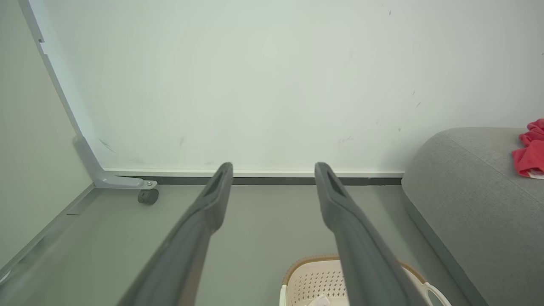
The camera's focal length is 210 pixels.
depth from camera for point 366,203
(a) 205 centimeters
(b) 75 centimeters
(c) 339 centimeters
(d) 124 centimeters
b
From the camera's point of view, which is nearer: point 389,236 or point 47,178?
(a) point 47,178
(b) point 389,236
a
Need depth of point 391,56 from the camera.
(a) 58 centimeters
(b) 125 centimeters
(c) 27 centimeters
a
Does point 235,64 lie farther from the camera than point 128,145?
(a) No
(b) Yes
a
